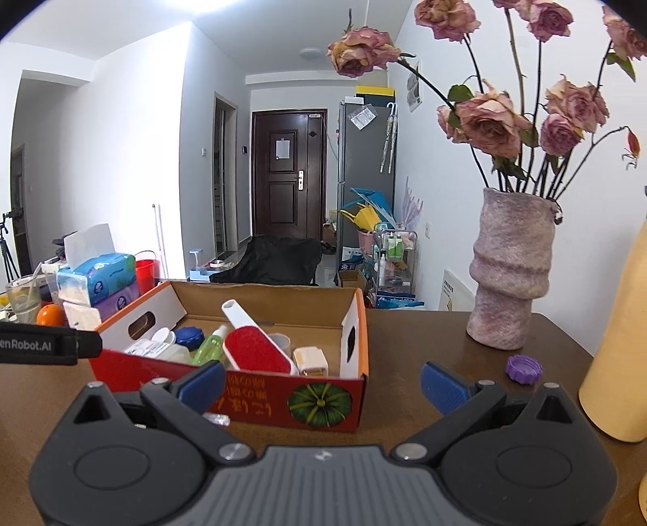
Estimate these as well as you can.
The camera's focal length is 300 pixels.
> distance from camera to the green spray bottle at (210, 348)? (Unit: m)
Approximately 0.364m
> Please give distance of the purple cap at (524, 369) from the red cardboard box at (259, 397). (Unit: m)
Approximately 0.333m
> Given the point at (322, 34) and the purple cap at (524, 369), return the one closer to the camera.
The purple cap at (524, 369)
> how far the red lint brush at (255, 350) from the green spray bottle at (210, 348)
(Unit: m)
Approximately 0.082m
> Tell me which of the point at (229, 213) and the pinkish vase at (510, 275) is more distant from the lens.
The point at (229, 213)
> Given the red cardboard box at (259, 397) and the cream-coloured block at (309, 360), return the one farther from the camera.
The cream-coloured block
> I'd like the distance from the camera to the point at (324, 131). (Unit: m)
Approximately 4.177m
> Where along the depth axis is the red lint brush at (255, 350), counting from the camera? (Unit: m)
Approximately 0.323m
